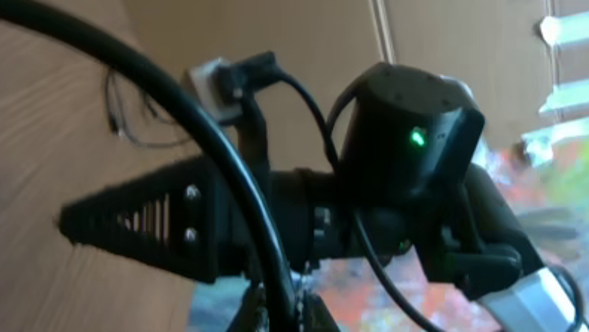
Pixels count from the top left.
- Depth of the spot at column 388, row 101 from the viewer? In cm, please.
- Approximately 25.4 cm.
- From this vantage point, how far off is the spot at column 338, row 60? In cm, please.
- 89.9 cm or so.
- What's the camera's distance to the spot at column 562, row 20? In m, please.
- It's roughly 0.888 m from the lens.
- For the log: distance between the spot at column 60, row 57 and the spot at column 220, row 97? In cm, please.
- Roughly 38.5 cm in a straight line.
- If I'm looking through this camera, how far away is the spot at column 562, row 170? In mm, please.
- 1027 mm from the camera.
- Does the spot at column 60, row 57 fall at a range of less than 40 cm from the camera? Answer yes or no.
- no
